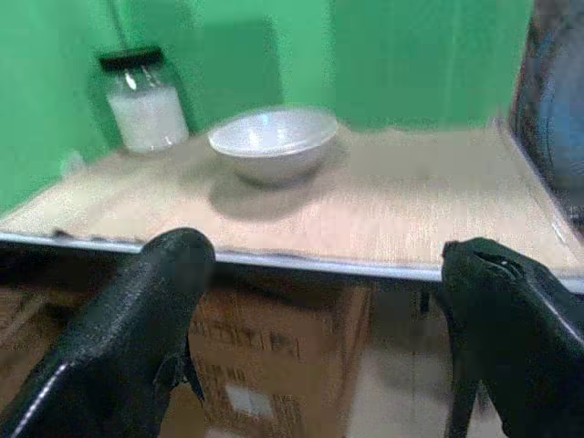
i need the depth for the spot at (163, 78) It's roughly 0.596 metres from the lens.
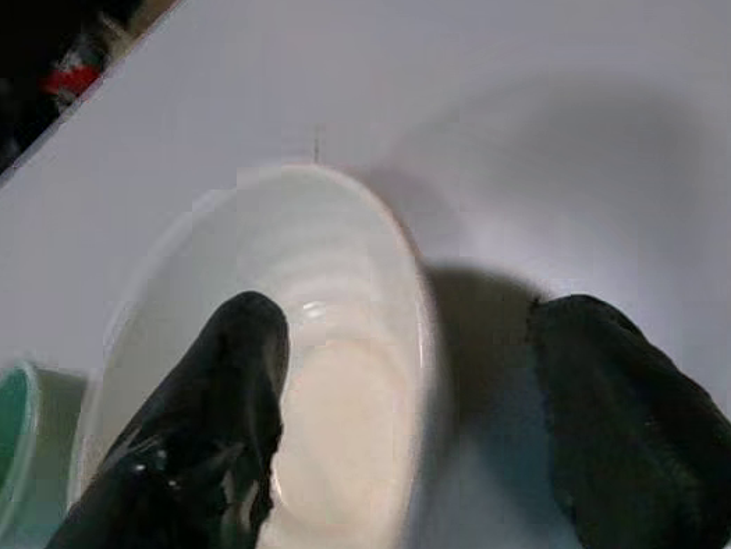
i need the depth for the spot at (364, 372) It's roughly 0.202 metres from the lens.
